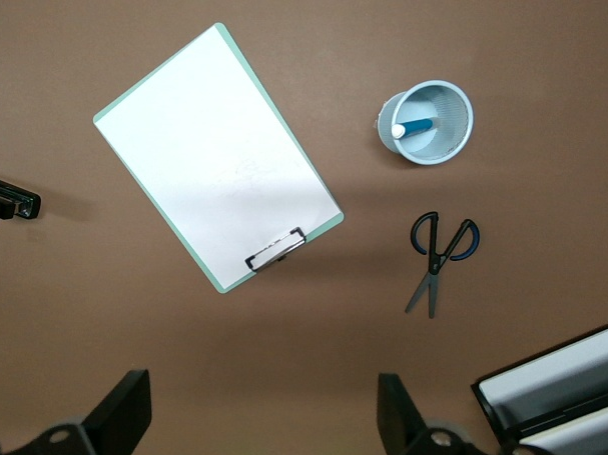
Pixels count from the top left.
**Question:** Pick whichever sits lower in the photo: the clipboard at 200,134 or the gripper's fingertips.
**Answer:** the gripper's fingertips

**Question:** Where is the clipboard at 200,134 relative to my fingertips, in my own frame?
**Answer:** 4.4 inches left, 6.4 inches up, 15.4 inches forward

